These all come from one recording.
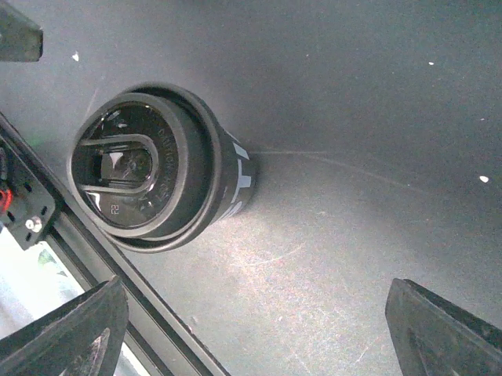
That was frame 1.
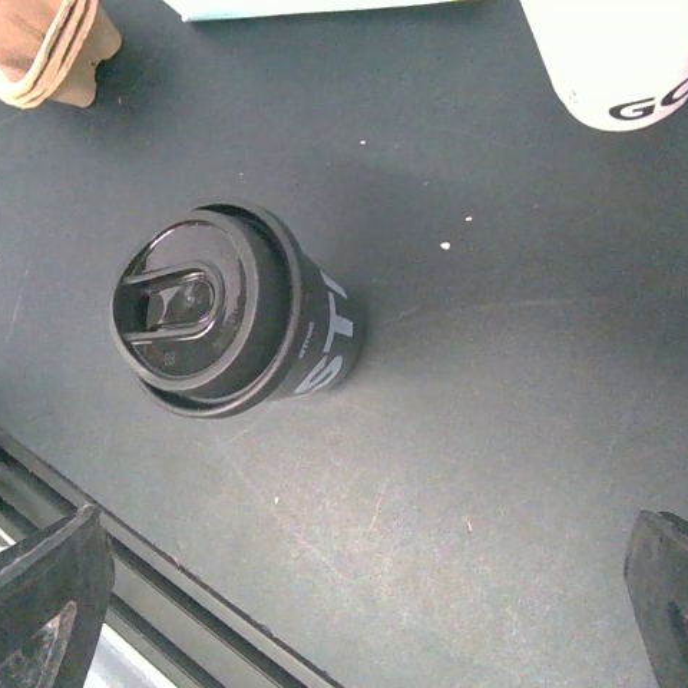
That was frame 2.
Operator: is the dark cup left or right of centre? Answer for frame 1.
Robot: left
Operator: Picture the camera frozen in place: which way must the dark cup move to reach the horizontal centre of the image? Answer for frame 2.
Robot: right
